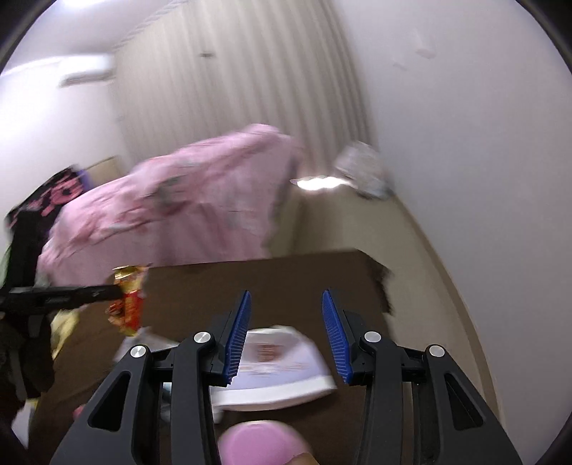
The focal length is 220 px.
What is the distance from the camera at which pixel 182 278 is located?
14.18 inches

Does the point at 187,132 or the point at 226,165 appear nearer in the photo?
the point at 226,165

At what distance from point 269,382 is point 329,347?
8.1 cm

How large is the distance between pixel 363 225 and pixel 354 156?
0.608 meters

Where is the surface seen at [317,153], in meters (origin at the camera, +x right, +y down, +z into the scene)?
(0.302, -0.846, 2.019)

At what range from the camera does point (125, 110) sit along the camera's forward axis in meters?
1.886

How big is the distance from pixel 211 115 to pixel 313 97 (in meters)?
1.046

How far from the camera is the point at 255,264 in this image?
0.369 m

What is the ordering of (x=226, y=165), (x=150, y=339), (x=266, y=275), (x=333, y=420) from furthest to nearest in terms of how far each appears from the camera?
(x=226, y=165)
(x=266, y=275)
(x=150, y=339)
(x=333, y=420)

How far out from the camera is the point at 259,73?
1651mm

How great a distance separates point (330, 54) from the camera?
4.798 feet

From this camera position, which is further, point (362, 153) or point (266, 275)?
point (362, 153)

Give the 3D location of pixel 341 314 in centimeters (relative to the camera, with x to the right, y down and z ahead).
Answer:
(2.5, 3.3, 9.4)

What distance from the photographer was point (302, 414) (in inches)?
6.02

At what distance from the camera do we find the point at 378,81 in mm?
1101

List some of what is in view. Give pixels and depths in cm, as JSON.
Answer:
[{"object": "paper cup", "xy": [279, 372], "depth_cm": 17.3}]

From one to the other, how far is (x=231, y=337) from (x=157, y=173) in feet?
1.353

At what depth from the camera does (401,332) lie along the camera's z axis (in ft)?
2.202
